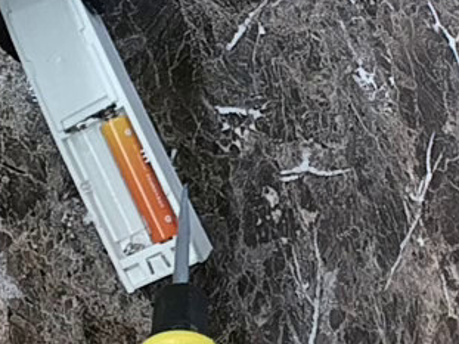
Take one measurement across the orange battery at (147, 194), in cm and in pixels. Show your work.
Physical span ≈ 4.2 cm
Opposite edges: (112, 119), (168, 237)
Span in pixels = √((168 - 112)² + (237 - 119)²) = 131 px
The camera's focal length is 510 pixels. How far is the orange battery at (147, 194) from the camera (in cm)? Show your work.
Depth = focal length × physical span / span in pixels = 510 × 4.2 / 131 = 16.4 cm
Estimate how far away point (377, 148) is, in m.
0.428
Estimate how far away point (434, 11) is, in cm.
52.1
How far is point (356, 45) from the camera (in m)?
0.458
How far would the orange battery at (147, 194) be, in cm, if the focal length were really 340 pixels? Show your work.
Depth = focal length × physical span / span in pixels = 340 × 4.2 / 131 = 10.9 cm
